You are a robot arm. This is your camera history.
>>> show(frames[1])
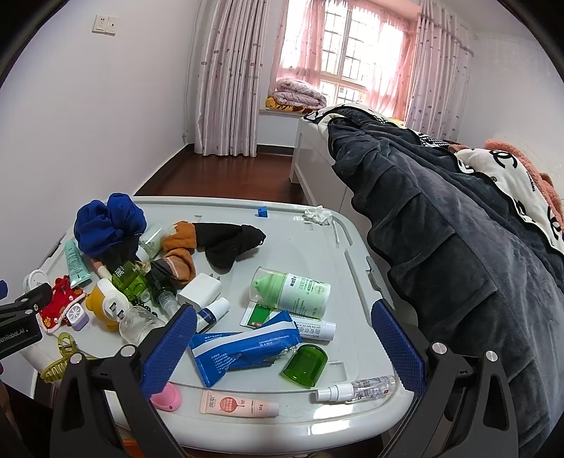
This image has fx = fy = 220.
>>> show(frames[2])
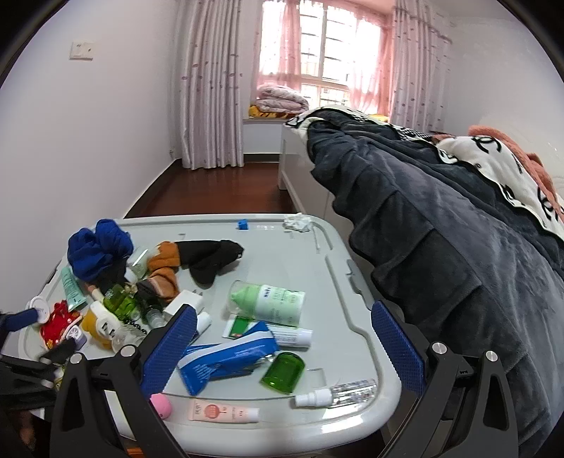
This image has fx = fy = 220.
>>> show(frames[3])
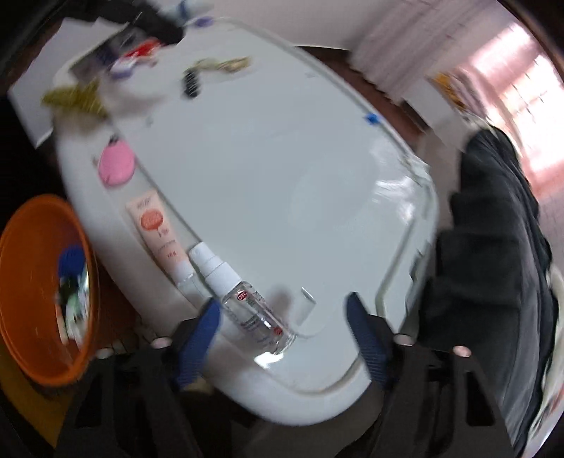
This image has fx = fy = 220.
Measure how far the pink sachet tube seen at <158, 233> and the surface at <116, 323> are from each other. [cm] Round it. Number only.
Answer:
35
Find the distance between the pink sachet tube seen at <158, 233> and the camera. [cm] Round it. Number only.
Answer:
13
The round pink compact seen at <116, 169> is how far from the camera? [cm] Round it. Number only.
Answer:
12
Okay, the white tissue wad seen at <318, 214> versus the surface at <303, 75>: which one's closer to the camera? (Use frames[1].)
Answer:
white tissue wad seen at <318, 214>
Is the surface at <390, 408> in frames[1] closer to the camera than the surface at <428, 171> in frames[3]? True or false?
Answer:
True.
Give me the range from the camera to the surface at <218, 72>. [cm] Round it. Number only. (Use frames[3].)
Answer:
21
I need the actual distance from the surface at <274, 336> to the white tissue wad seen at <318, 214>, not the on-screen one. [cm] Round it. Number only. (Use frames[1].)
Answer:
29
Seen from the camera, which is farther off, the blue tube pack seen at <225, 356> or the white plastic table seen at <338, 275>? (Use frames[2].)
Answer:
white plastic table
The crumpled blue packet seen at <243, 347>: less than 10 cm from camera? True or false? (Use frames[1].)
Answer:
False.
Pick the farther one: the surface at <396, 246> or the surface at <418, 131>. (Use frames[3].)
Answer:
surface at <418, 131>
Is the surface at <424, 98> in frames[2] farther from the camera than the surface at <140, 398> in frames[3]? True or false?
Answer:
True.
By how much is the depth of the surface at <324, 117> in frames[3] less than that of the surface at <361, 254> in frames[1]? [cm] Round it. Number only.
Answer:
12
